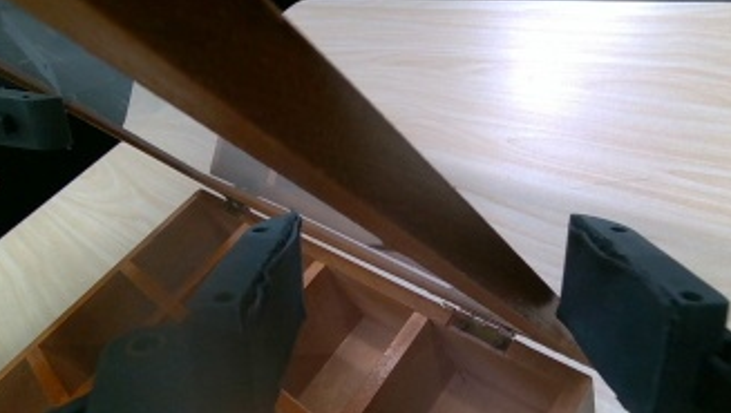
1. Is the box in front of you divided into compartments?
Yes, it is.
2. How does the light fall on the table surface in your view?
A bright glare reflects off the pale tabletop near the top right.
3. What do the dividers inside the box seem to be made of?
Brown wood
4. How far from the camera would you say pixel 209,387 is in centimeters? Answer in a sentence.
The distance from the camera to pixel 209,387 comes out to 7 centimeters.
